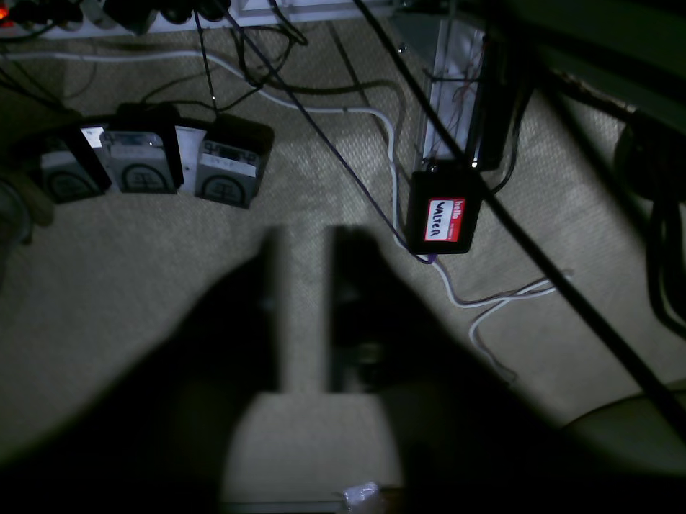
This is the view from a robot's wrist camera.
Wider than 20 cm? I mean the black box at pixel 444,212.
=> No
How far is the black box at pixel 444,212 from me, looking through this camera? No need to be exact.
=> 58 cm
